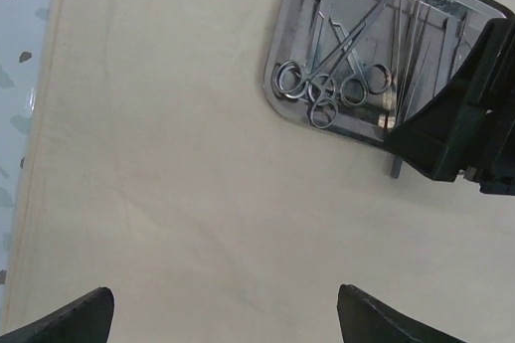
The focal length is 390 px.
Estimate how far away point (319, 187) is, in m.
0.36
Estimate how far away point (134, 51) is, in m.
0.30
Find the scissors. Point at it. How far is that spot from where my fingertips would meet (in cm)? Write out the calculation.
Where the fingertips would meet: at (225, 292), depth ≈ 14.8 cm
Scissors: at (358, 83), depth ≈ 35.0 cm
Forward = object depth − fingertip depth = 35.0 − 14.8 = 20.2 cm
Right of the fingertips ≈ 10.9 cm
Down from the fingertips ≈ -15.6 cm
Total distance = √(forward² + right² + down²) = √(20.2² + 10.9² + (-15.6)²) = 27.8 cm
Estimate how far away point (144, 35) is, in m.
0.30
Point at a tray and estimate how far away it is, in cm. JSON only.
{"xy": [457, 11], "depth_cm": 36.4}
